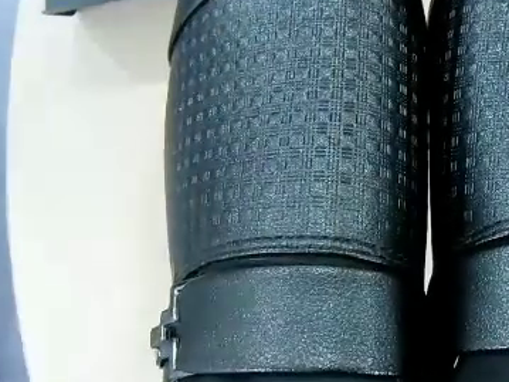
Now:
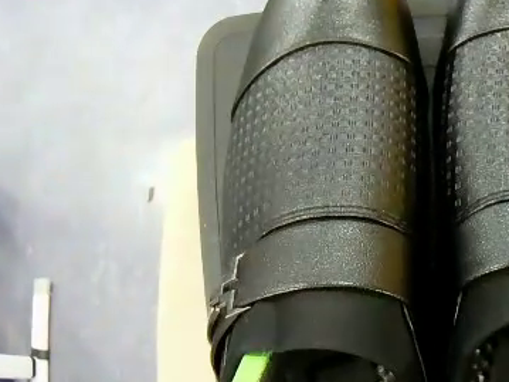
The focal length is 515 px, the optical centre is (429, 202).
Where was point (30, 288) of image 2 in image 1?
out of view
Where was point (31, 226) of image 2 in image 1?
out of view
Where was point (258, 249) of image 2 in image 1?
moved
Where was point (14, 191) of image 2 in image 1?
out of view
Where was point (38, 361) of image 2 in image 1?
out of view
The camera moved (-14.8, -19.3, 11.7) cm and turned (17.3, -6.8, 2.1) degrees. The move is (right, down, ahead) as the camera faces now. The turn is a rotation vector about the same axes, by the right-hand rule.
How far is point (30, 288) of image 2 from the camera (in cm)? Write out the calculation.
Match in image 1: out of view, so can't triangulate
Estimated depth: about 121.6 cm
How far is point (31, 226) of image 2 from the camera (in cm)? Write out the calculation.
Match in image 1: out of view, so can't triangulate
Estimated depth: about 126.9 cm
